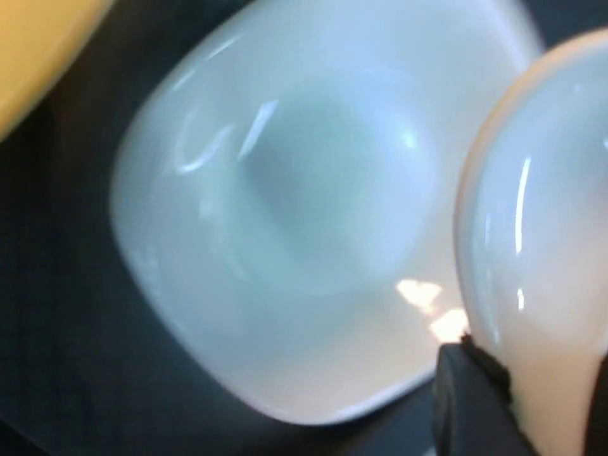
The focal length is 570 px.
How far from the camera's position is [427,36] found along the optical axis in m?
0.173

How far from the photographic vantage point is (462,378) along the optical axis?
0.300 ft

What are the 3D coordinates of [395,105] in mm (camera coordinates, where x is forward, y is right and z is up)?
(181, 29, 38)

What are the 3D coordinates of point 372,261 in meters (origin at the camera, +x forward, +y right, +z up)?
(0.196, 0.024, -0.012)

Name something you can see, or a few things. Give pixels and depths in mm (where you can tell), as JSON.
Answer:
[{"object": "spoon", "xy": [576, 189]}, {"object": "plate", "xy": [291, 222], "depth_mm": 188}]

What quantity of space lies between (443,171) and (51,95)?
122mm

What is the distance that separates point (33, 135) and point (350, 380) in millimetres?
128

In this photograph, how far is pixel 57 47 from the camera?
94mm

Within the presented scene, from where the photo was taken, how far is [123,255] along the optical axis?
186mm

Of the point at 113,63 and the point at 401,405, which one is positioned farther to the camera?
the point at 401,405

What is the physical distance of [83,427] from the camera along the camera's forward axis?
20.4 centimetres

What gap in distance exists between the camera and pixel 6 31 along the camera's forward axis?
97 millimetres

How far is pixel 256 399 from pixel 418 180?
9.3 centimetres

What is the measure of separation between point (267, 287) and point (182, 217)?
1.46 inches

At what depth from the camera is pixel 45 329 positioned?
19.0 centimetres

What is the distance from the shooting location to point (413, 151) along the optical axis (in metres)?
0.186
